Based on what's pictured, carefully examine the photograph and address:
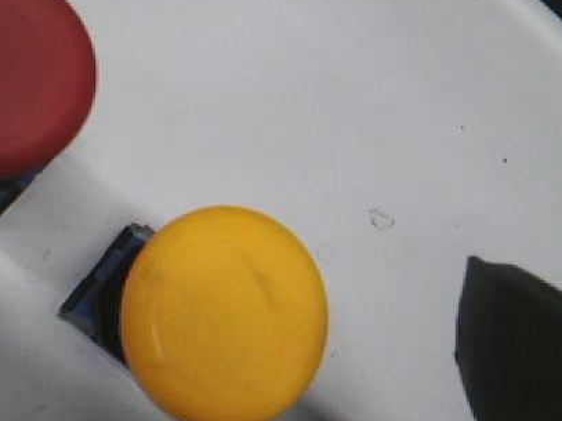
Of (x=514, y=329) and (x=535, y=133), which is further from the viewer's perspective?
(x=535, y=133)

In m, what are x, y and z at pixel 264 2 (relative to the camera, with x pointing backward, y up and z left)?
(-0.220, 0.069, 0.005)

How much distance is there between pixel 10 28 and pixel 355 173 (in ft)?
0.44

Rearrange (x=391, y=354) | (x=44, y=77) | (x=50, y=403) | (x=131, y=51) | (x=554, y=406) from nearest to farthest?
(x=554, y=406), (x=44, y=77), (x=50, y=403), (x=131, y=51), (x=391, y=354)

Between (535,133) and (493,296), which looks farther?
(535,133)

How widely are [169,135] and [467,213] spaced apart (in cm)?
10.8

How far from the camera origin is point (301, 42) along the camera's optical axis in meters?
0.22

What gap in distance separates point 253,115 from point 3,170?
0.11m

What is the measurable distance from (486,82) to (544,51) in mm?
33

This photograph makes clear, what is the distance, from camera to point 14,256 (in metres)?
0.18

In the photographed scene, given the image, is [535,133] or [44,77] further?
[535,133]

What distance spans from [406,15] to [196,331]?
0.17m

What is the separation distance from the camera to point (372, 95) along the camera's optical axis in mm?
232

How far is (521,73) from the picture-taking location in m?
0.26

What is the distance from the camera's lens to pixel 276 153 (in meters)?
0.21

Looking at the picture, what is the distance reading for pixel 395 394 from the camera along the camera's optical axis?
0.22m

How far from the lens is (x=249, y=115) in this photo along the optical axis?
212mm

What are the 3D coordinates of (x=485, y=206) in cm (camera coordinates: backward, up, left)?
(-24.4, 0.2, -7.1)

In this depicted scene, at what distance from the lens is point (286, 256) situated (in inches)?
5.05

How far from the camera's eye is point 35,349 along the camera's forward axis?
0.18 m

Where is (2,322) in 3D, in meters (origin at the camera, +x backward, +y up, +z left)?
(-0.173, -0.029, 0.072)

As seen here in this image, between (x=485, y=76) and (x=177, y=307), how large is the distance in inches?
7.00

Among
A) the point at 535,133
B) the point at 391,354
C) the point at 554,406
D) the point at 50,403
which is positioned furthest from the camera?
the point at 535,133
